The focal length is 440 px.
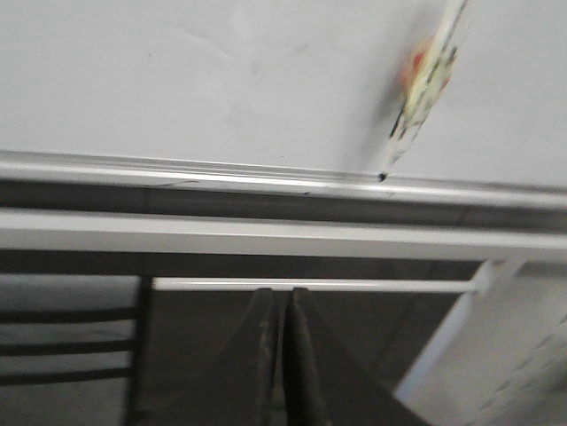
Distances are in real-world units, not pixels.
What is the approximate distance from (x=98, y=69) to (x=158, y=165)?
6.6 cm

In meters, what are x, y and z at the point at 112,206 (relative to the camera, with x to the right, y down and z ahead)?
(-0.116, 0.007, 0.296)

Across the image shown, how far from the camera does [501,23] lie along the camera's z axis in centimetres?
26.1

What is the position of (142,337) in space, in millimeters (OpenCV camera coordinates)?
(-121, 121, 375)

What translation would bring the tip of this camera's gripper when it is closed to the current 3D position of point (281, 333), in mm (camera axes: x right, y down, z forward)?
(-1, 17, 43)

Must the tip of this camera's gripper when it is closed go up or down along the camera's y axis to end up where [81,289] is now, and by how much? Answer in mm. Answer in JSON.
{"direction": "down", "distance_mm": 37}

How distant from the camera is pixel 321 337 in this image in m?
0.087

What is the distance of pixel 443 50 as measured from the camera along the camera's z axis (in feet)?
0.808

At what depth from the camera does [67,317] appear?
1.114ft

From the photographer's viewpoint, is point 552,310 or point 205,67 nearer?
point 205,67

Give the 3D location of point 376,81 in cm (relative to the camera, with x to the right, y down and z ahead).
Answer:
(5.7, -7.0, 26.9)

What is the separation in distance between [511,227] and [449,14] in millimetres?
211

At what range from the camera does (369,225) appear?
339mm

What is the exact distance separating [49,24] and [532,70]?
28.5 centimetres

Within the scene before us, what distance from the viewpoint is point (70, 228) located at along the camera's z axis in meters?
0.288

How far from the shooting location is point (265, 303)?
10.0 centimetres

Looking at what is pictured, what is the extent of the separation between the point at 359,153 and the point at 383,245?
0.277ft

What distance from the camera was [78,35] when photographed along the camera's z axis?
22.5 cm

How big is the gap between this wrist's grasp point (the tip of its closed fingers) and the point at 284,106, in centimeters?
17.5

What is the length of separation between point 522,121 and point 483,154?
0.109 ft

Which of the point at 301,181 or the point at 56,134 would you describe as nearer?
the point at 56,134

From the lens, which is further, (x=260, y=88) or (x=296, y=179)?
(x=296, y=179)

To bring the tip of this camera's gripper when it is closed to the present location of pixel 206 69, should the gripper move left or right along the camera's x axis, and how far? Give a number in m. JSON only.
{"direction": "left", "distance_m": 0.043}

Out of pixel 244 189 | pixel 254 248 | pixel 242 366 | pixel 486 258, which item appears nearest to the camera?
pixel 242 366

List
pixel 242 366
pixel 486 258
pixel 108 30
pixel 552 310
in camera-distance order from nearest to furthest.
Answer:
pixel 242 366, pixel 108 30, pixel 486 258, pixel 552 310

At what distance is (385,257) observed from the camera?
0.364m

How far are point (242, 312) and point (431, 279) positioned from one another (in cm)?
17.4
